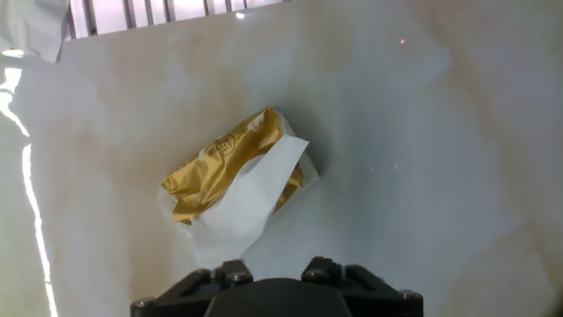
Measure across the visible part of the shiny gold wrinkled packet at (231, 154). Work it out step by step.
Actual size ≈ 13.4 cm
Endpoints: (177, 201), (279, 113)
Size in the image = √((279 - 177)² + (201 - 113)²) = 135 px
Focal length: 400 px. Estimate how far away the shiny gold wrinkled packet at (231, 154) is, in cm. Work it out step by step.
Depth = focal length · actual size / size in the image = 400 · 13.4 / 135 = 39.7 cm
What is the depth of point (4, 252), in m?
0.417
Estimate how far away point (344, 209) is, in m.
0.420
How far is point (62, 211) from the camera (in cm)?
41.5
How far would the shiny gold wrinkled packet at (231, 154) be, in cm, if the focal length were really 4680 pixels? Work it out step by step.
Depth = focal length · actual size / size in the image = 4680 · 13.4 / 135 = 464.5 cm
